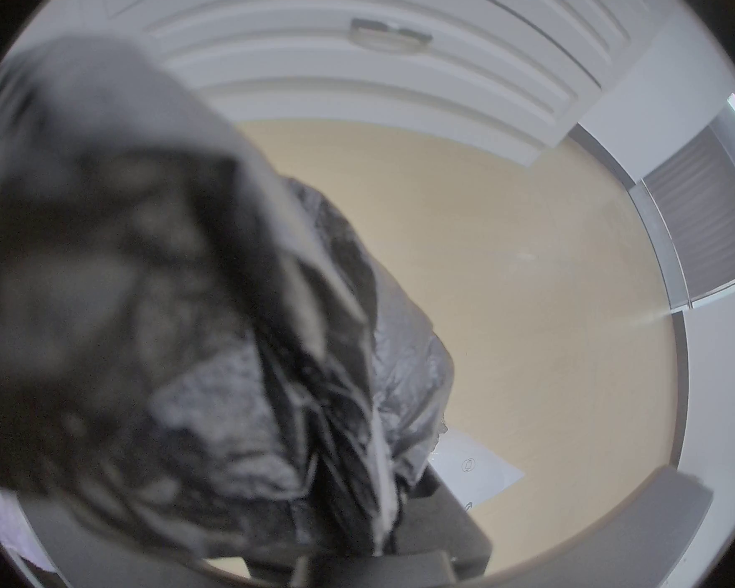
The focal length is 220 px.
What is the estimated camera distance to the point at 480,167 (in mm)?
363

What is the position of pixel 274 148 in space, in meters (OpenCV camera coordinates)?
(-0.139, -0.222, 0.278)

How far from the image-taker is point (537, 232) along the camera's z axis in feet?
1.133

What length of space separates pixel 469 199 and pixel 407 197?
11.5 centimetres

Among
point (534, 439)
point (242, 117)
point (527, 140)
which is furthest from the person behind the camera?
point (527, 140)

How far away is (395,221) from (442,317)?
0.134 m

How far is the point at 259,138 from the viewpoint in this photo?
0.279m

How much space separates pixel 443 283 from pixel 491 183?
259 millimetres

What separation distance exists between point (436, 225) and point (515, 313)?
16.6 centimetres

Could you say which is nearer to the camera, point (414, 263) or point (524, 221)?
point (414, 263)

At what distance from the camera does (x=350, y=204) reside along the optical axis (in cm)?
26.8

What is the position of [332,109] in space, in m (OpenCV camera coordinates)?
(-0.056, -0.313, 0.299)

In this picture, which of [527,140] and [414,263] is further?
[527,140]

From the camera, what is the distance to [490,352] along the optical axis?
9.65 inches

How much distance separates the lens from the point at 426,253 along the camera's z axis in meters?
0.268

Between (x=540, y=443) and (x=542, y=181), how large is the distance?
0.576 meters

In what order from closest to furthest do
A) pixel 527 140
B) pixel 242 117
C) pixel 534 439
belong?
1. pixel 534 439
2. pixel 242 117
3. pixel 527 140

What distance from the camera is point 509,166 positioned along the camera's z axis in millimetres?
399

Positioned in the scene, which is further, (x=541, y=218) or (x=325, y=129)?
(x=541, y=218)

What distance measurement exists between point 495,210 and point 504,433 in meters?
0.341

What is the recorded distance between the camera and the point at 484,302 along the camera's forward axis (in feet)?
0.870

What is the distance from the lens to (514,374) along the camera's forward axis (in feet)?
0.800

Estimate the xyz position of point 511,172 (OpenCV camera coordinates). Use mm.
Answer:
(319, -270, 392)
